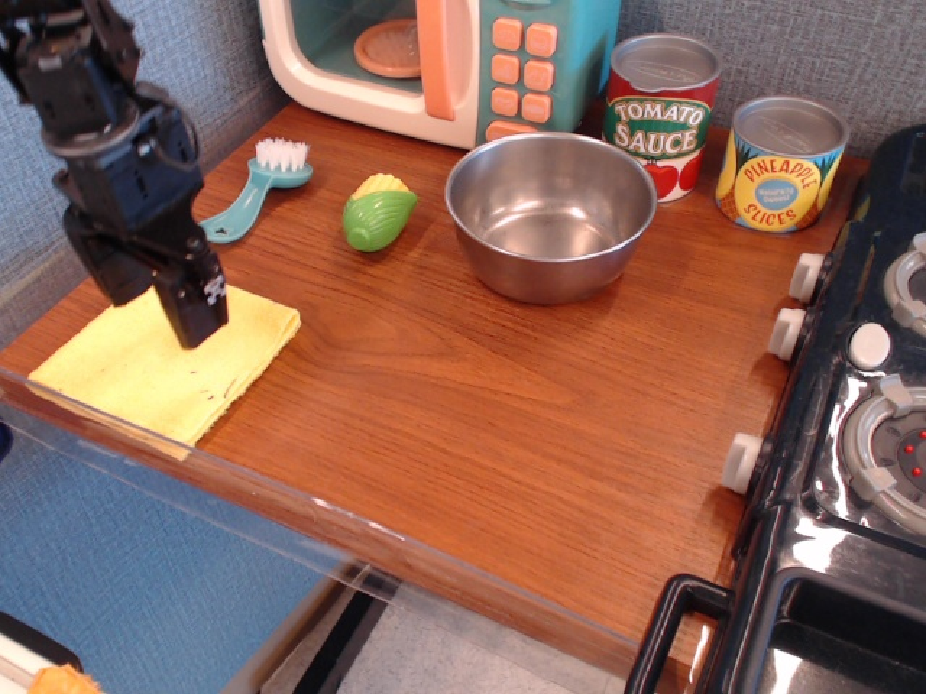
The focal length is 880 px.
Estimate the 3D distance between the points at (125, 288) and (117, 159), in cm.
9.9
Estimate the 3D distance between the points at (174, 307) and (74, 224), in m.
0.069
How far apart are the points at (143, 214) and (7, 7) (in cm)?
10.2
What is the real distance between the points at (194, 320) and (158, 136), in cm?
8.3
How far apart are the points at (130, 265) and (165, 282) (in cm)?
7.3
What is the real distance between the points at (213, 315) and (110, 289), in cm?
6.1
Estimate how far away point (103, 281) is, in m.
0.439
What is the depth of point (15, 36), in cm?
35.3
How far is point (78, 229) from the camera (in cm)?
42.0
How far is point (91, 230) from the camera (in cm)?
42.2
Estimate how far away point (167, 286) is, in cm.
39.0
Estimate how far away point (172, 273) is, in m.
0.387
